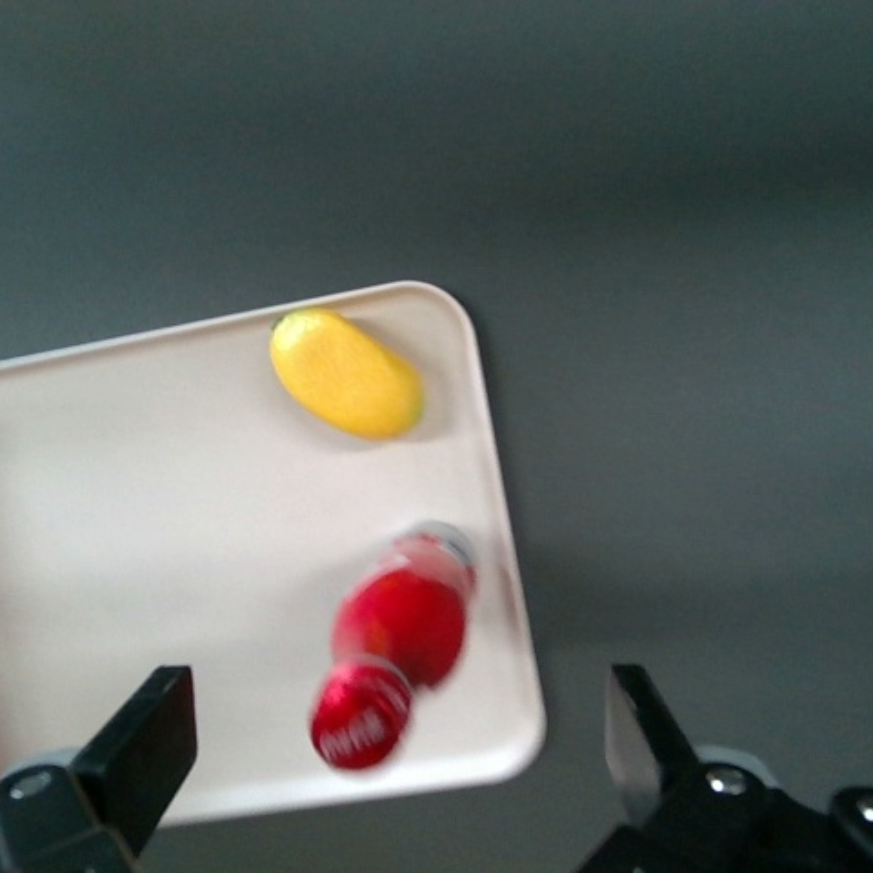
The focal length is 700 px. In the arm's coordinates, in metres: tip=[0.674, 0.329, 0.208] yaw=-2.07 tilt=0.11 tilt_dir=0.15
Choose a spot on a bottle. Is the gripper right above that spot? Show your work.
Bottle: pixel (390, 648)
Going straight down, the gripper lands at: (451, 521)
Offset right in the image ~ -0.013 m
Offset up in the image ~ -0.022 m
Image right, in the arm's axes = (cos(yaw), sin(yaw)) = (cos(-2.07), sin(-2.07)) = (-0.479, -0.878)
Image up, in the arm's axes = (-sin(yaw), cos(yaw)) = (0.878, -0.479)
Move = offset right * image right + offset up * image up = -0.013 * (-0.479, -0.878) + (-0.022) * (0.878, -0.479) = (-0.013, 0.022) m
Goal = tip + move = (0.674, 0.329) + (-0.013, 0.022) = (0.661, 0.351) m
Distance to move = sqrt((-0.013)**2 + 0.022**2) = 0.026 m
Lined up (within 0.02 m)? 0.026 >= 0.02, so no
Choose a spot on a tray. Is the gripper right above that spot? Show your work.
Tray: pixel (157, 548)
Going straight down, the gripper lands at: (451, 521)
Offset right in the image ~ -0.163 m
Offset up in the image ~ -0.014 m
Image right, in the arm's axes = (cos(yaw), sin(yaw)) = (cos(-2.07), sin(-2.07)) = (-0.479, -0.878)
Image up, in the arm's axes = (-sin(yaw), cos(yaw)) = (0.878, -0.479)
Move = offset right * image right + offset up * image up = -0.163 * (-0.479, -0.878) + (-0.014) * (0.878, -0.479) = (0.066, 0.150) m
Goal = tip + move = (0.674, 0.329) + (0.066, 0.150) = (0.740, 0.479) m
Distance to move = sqrt(0.066**2 + 0.150**2) = 0.164 m
Lined up (within 0.02 m)? 0.164 >= 0.02, so no
